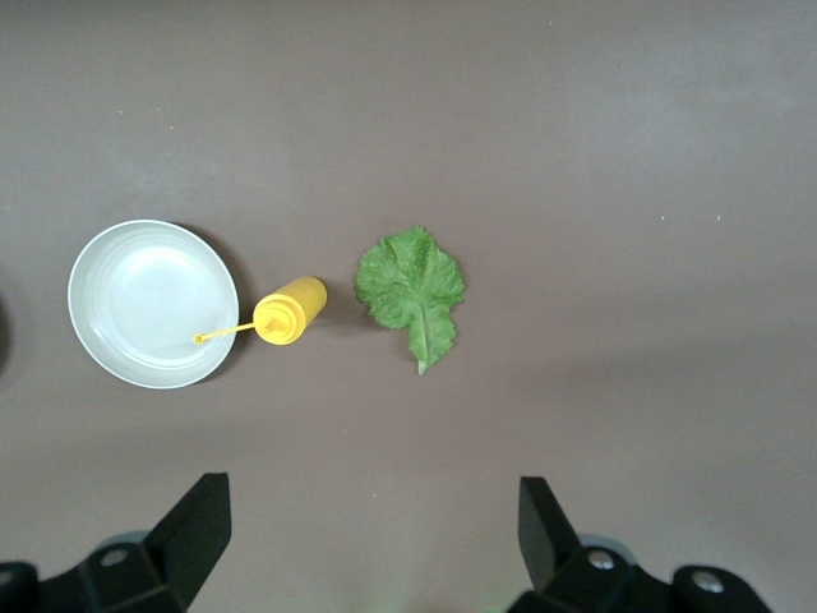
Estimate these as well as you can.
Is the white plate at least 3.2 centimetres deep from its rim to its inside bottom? no
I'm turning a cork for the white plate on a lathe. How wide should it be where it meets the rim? 18.5 centimetres
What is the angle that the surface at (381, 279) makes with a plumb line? 79°
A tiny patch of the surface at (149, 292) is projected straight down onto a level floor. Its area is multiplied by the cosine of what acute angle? 1°
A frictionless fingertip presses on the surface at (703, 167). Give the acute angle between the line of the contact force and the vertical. 0°
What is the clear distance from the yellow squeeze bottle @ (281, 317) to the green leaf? 3.4 centimetres
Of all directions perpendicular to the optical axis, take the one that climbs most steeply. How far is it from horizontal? 11°
